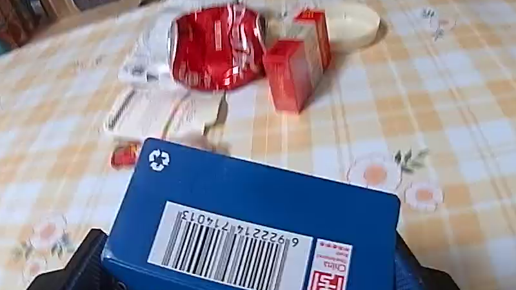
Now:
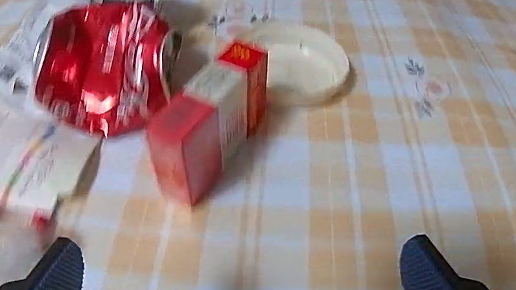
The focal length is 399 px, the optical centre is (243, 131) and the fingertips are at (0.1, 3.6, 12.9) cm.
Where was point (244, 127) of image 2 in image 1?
[320, 64]
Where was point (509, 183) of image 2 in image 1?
[507, 65]
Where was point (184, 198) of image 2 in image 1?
[293, 107]
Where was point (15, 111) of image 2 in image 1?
[154, 89]
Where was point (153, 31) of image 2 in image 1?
[247, 16]
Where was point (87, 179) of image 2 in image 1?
[222, 114]
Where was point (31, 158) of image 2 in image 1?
[178, 111]
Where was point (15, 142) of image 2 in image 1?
[163, 103]
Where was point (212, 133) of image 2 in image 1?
[303, 58]
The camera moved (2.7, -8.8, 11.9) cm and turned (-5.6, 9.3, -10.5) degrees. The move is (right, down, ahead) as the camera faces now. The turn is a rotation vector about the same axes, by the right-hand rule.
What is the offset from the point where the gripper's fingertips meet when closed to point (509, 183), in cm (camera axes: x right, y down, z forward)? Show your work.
In image 1: (507, 65)
Lens distortion: too large to triangulate
Depth: about 22.5 cm
Right of the camera: about 18.1 cm
Down from the camera: about 3.6 cm
Offset = (right, down, depth) - fingertips = (18.1, 3.6, 22.5) - (0.1, 3.6, 12.9) = (18.0, 0.0, 9.6) cm
If I closed now, would that point be between the fingertips? no
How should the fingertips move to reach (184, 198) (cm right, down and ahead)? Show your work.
In image 1: (293, 107)
Lens distortion: small
With the camera's turn undone = (293, 107) rotated by (5.6, -9.3, 10.5) degrees = (236, 72)
Shift in y = 72 - 198 = -126 px
Pixels from centre = 72 - 131 = -59 px
Depth = (focal length * move down - pixels from centre * move ahead) / shift = (399 * (-8.8) - (-59) * 11.9) / (-126) = (-3511.2 - (-702.1)) / (-126) = -2809.1 / (-126) = 22.3 cm
Right of the camera = (x - centre x) * depth / focal length = (184 - 243) * 22.3 / 399 = -3.3 cm
Down from the camera = (y - centre y) * depth / focal length = (198 - 131) * 22.3 / 399 = 3.7 cm
Offset = (right, down, depth) - fingertips = (-3.3, 3.7, 22.3) - (0.1, 3.6, 12.9) = (-3.4, 0.1, 9.4) cm
If I closed now, would that point be between the fingertips? no
